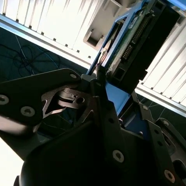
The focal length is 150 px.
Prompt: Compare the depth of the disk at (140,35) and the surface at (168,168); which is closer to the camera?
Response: surface at (168,168)

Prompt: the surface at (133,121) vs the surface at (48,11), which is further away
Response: surface at (48,11)

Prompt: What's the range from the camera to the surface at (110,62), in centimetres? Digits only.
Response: 14.8

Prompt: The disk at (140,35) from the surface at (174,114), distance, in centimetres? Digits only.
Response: 171.6

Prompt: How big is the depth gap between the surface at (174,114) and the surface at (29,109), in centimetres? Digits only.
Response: 151.8

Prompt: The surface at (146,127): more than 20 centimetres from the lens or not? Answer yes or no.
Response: no

